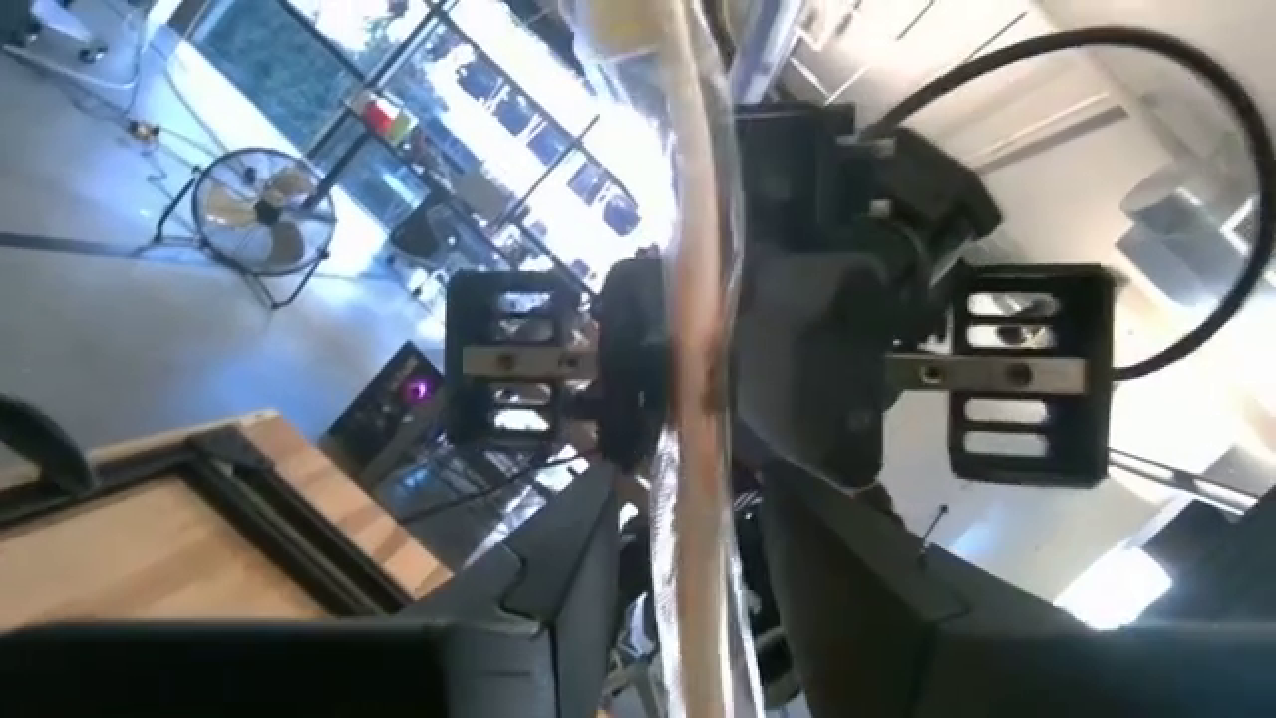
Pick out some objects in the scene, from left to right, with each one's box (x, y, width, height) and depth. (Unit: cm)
- black metal frame: [0, 427, 413, 189], 60.0 cm
- black floor fan: [152, 148, 183, 161], 296.6 cm

